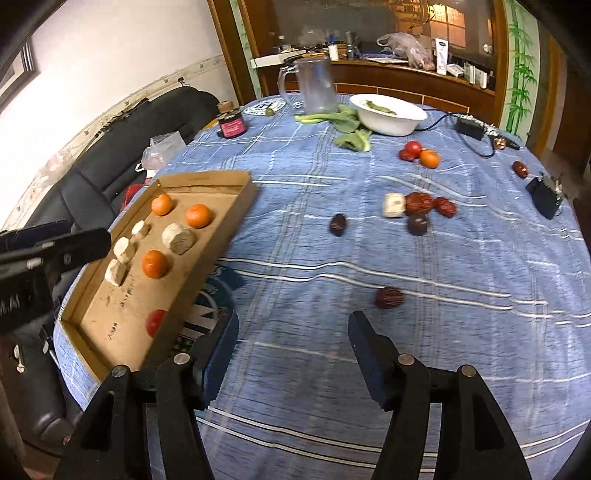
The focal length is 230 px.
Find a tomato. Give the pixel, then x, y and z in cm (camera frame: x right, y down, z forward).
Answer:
(410, 149), at (18.9, -16.8, 29.8)

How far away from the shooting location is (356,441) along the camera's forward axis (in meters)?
0.121

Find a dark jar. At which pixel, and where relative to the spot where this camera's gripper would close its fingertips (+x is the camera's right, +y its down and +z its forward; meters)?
(231, 125), offset (-0.135, -0.323, 0.301)

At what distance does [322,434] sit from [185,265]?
0.224m

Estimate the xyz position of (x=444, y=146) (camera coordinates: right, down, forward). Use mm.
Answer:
(289, -206, 321)

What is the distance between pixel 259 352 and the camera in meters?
0.177

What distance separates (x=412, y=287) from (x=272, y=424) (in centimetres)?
16.8

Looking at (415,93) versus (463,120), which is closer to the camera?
(463,120)

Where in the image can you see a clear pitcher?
[317,86]

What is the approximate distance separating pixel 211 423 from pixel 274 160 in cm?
35.5

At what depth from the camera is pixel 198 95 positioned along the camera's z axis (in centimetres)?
101.6

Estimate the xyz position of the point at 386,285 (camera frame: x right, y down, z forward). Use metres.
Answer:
(0.086, 0.028, 0.194)

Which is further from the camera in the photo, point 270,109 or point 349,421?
point 270,109

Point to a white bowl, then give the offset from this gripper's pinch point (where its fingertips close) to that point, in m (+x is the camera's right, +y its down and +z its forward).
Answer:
(388, 114), offset (0.157, -0.267, 0.167)

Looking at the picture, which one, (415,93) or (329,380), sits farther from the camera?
(415,93)

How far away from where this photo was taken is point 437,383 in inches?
2.32

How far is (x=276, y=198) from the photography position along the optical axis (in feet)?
0.966

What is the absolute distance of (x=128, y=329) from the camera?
7.97 inches

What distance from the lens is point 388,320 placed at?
17.6cm

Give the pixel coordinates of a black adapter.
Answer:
[545, 195]

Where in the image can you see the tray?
(207,177)

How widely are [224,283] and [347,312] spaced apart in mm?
125

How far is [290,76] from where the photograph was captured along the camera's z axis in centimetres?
90.3
